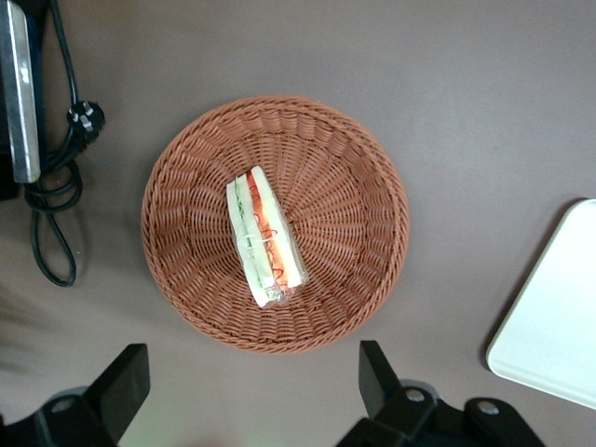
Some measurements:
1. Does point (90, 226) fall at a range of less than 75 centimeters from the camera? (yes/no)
yes
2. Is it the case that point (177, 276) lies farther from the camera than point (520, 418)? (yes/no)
yes
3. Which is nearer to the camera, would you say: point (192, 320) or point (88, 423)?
point (88, 423)
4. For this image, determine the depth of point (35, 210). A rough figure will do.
43 centimeters
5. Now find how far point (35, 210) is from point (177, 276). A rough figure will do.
19 centimeters
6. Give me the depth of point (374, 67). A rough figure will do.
41 centimeters
